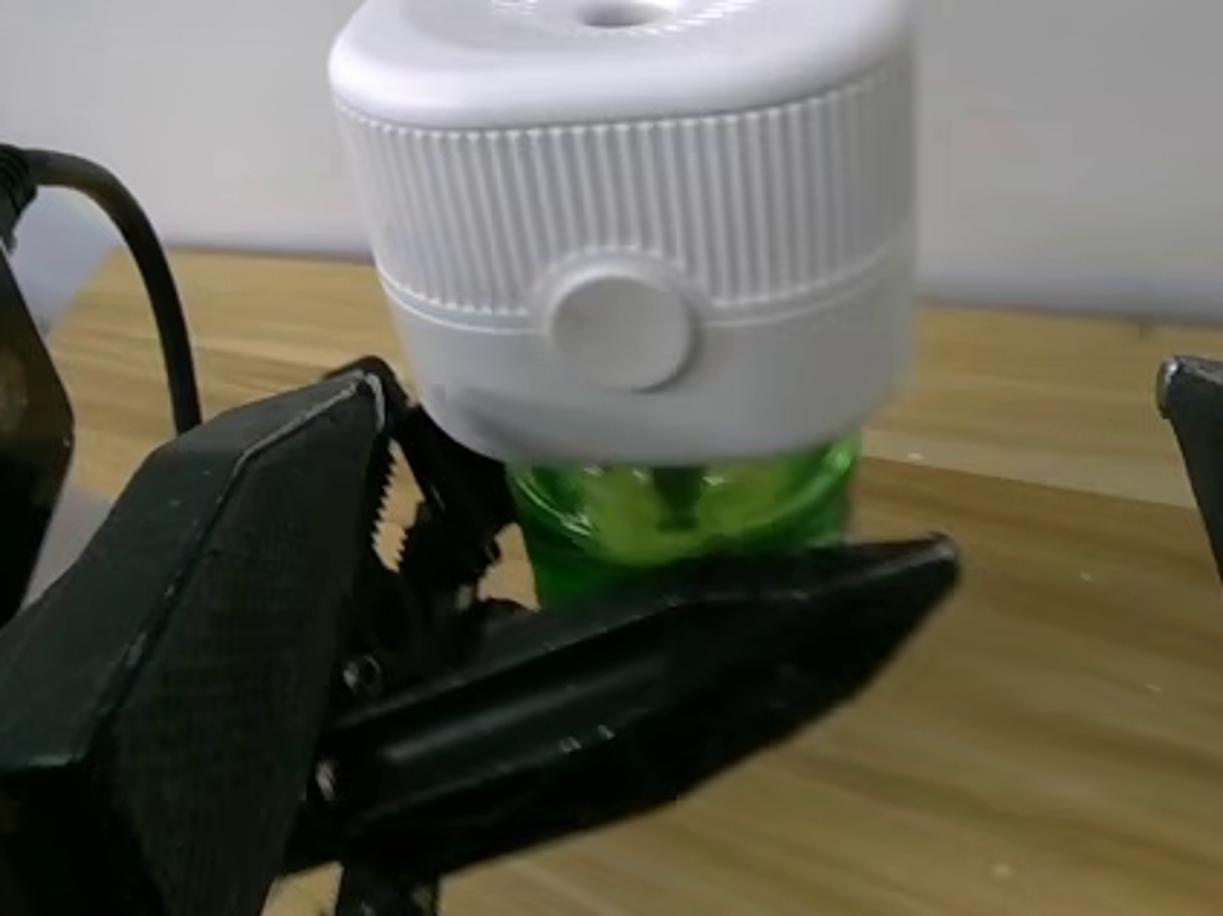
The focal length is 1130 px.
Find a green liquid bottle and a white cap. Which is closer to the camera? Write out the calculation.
Green liquid bottle: pixel (602, 524), depth ~ 12.4 cm
White cap: pixel (628, 119), depth ~ 8.8 cm
Compare the depths: 8.8 < 12.4
Closer: white cap
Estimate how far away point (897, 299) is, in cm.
10.5
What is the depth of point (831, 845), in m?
0.268
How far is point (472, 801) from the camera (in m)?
0.116
